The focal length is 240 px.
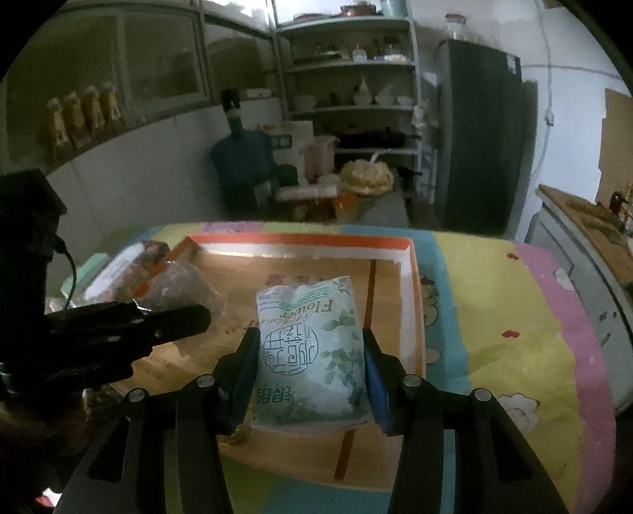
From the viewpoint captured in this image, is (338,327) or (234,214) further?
(234,214)

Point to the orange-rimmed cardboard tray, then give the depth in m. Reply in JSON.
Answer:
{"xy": [412, 285], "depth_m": 0.211}

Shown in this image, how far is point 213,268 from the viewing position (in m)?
0.30

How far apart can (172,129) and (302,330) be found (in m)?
0.93

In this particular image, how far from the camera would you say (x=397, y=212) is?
0.95 m

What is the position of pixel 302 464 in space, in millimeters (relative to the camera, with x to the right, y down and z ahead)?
(-6, 127, 121)

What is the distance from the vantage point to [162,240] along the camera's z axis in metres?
0.40

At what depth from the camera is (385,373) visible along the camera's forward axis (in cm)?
8.3

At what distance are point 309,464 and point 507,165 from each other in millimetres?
2015

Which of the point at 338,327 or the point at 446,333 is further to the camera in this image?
the point at 446,333

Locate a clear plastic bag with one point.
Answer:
(182, 285)

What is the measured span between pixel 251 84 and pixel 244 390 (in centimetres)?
184.0

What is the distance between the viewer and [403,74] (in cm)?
135.6

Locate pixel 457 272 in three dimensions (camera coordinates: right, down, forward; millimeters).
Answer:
(165, 2, 241)

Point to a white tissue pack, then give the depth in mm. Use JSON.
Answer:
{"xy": [311, 352], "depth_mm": 99}

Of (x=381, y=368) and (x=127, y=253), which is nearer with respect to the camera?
(x=381, y=368)

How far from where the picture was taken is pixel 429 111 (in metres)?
1.39

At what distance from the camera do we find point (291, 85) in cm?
153.8

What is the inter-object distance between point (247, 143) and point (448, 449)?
1024 mm

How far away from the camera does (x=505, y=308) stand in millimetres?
188
